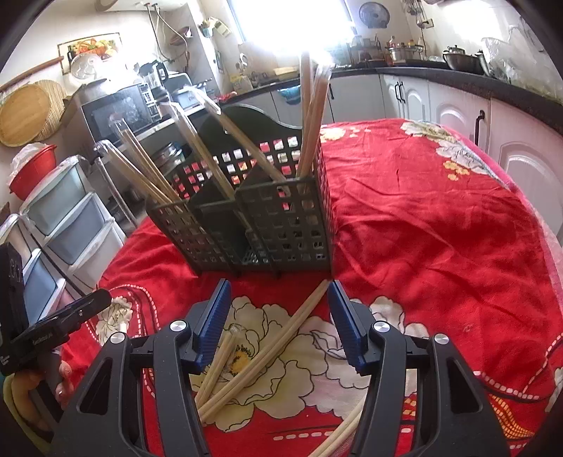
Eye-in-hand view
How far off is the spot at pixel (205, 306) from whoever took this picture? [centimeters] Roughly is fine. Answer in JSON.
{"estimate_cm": 9}
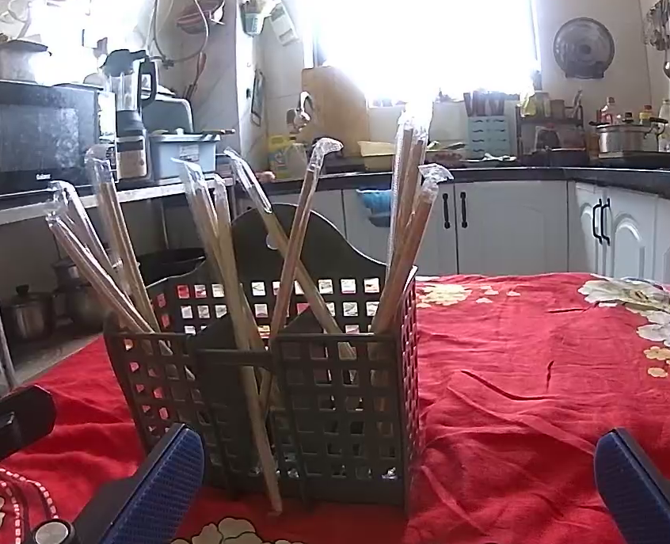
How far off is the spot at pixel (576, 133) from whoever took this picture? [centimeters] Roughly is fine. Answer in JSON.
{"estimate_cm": 190}
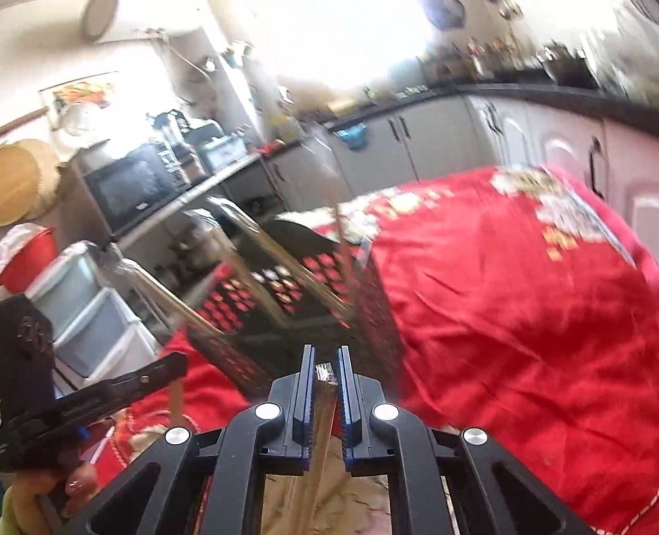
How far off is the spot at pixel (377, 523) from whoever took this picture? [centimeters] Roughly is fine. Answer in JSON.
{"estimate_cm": 14}
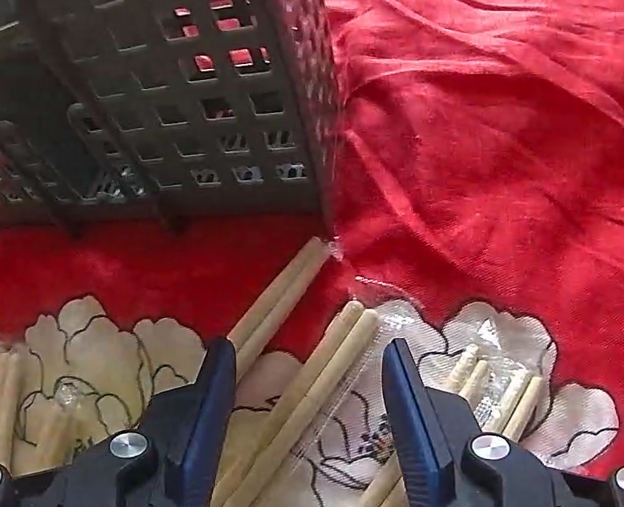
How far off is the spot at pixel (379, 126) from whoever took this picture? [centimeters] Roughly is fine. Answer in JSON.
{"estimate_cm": 17}
